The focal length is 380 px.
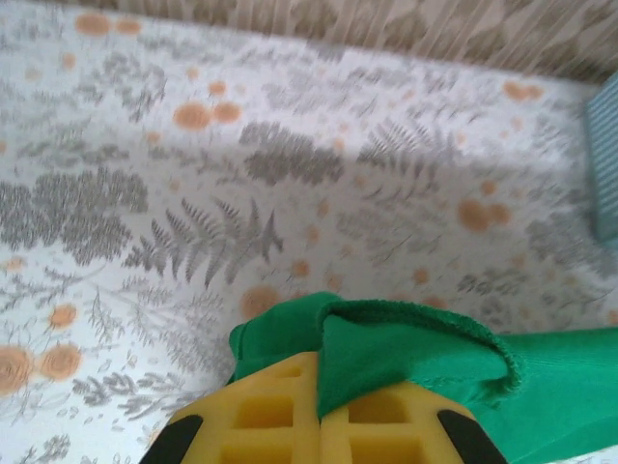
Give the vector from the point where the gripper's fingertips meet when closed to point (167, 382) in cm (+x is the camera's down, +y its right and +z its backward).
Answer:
(9.7, -12.9, -23.3)

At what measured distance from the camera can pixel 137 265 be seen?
0.361 meters

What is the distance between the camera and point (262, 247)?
1.302 feet

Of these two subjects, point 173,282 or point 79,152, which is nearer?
point 173,282

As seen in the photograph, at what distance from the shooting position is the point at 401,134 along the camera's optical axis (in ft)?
1.659

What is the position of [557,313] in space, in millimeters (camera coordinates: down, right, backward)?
(97, 295, -448)

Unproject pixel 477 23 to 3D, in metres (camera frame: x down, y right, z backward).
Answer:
(-0.313, 0.248, -0.558)

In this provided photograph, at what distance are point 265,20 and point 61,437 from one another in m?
0.532

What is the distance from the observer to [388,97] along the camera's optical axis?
1.736 ft

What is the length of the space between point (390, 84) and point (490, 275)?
0.298m

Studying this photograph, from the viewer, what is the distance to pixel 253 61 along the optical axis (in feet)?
1.638

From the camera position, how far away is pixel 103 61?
17.55 inches

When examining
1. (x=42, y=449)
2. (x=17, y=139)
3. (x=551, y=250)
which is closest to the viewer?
(x=42, y=449)

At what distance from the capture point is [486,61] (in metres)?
0.625

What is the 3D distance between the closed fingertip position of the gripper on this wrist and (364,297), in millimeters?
313

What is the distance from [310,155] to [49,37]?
1.114 feet

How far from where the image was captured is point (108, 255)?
1.176ft

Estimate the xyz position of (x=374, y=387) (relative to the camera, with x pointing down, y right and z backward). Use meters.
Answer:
(0.030, 0.012, -0.072)

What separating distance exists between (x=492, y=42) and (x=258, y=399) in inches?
27.03

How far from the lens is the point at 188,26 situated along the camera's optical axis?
19.64 inches

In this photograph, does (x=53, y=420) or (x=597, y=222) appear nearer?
(x=53, y=420)

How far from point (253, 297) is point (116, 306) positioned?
125 millimetres

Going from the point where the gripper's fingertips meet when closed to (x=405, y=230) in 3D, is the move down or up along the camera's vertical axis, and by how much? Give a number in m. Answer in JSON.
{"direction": "up", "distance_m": 0.037}

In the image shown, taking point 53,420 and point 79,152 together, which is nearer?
point 53,420

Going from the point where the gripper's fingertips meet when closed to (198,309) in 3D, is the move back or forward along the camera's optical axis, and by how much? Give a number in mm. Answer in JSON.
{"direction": "forward", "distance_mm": 264}

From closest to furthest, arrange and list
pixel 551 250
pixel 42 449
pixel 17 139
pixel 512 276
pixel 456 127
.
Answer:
1. pixel 42 449
2. pixel 17 139
3. pixel 512 276
4. pixel 551 250
5. pixel 456 127

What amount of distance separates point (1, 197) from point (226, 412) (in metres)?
0.413
